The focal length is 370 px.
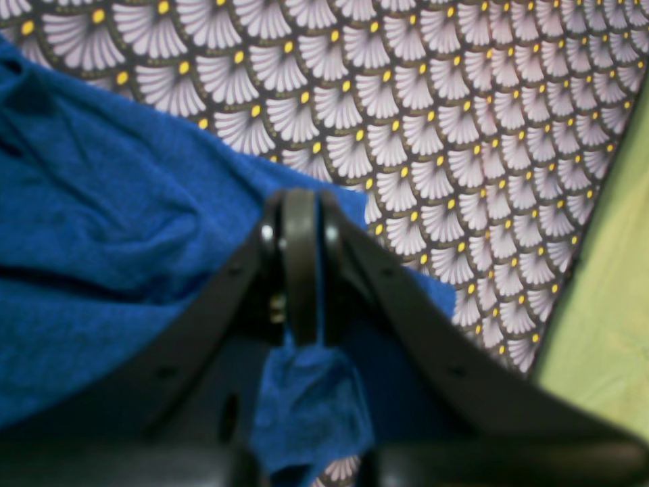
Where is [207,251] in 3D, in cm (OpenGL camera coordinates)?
(-5.4, -0.4, -16.7)

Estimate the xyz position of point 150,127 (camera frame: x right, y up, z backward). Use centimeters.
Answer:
(-7.7, 5.2, -16.2)

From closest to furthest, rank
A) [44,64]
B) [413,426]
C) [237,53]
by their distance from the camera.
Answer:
[413,426] < [44,64] < [237,53]

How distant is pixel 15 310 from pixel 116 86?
10.1cm

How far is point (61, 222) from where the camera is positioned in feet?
0.450

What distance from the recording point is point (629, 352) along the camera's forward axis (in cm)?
32.8

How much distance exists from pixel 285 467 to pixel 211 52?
20.9 cm

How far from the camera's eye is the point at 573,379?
0.975 ft

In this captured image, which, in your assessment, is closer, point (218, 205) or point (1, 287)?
point (1, 287)

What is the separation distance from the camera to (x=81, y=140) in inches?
5.98

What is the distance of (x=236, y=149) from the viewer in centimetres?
18.4

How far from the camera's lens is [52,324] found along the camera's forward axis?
0.124 metres

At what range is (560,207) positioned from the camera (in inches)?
11.25

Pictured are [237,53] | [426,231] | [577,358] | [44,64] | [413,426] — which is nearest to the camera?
[413,426]

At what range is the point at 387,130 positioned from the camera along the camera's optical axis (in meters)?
0.218

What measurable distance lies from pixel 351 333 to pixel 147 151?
12.8 centimetres

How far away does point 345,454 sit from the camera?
0.186 meters

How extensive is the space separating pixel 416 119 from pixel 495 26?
0.092 metres

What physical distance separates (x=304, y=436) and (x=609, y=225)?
292 millimetres

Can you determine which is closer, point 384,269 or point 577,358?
point 384,269

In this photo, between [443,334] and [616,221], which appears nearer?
[443,334]

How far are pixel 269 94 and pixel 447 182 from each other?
0.124m

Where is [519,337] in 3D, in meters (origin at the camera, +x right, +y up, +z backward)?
(0.142, -0.068, -0.274)
